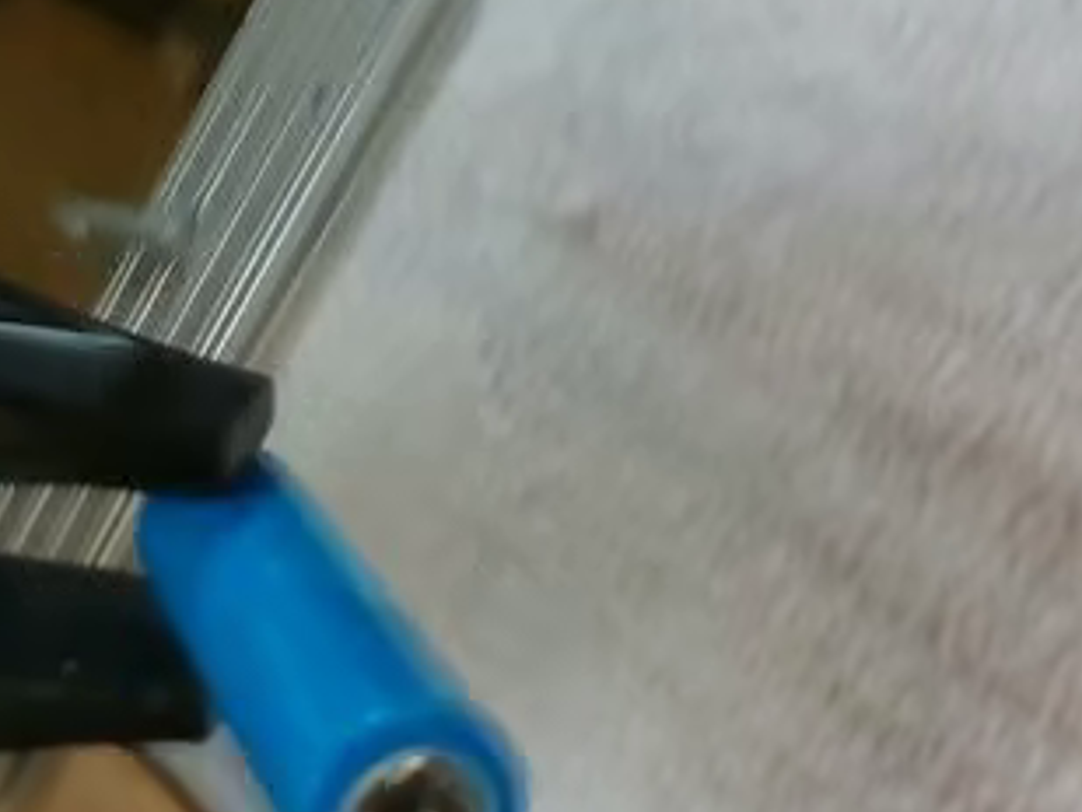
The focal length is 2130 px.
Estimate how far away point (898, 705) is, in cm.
46.3
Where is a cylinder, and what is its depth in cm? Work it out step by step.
Position in the image: (334, 691)
Edges: (236, 739), (426, 641)
Size in the image = √((426 − 236)² + (739 − 641)²) = 214 px
Real size ≈ 1.8 cm
Distance = focal length × real size / size in the image = 2130 × 1.8 / 214 = 17.9 cm
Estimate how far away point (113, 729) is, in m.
0.211
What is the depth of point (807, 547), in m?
0.492
